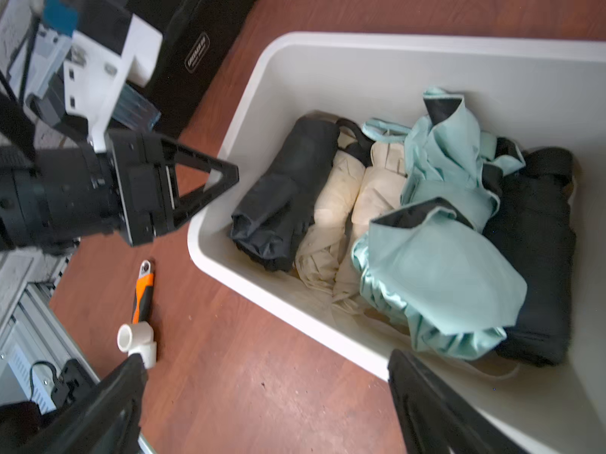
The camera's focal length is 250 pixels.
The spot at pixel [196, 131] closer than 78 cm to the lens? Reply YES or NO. YES
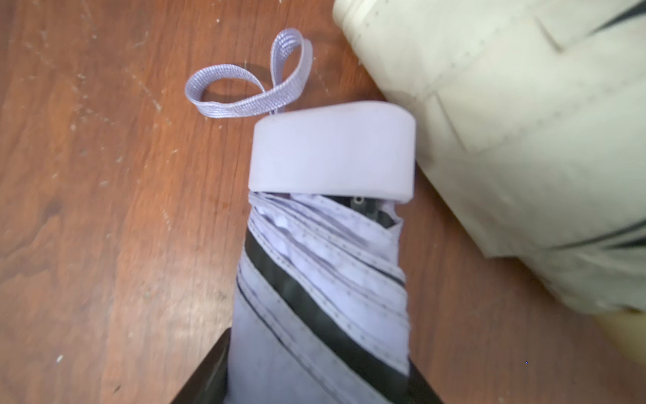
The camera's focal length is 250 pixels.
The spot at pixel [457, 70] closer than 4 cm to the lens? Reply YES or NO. NO
